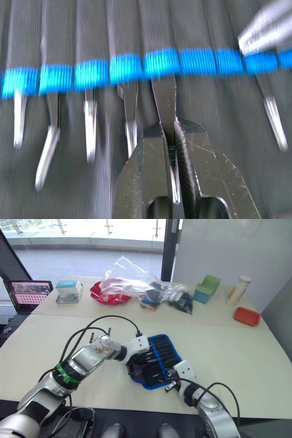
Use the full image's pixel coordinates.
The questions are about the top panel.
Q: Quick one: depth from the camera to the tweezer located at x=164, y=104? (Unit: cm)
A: Approx. 10.8 centimeters.
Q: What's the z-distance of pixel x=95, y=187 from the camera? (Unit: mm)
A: Approx. 105 millimeters.
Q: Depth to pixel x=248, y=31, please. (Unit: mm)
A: Approx. 119 millimeters.
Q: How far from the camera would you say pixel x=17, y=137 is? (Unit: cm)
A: Approx. 11.0 centimeters.
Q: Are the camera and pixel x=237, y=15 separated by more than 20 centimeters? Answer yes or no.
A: No.
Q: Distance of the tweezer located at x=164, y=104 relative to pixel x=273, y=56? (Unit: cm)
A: Approx. 6.6 centimeters.
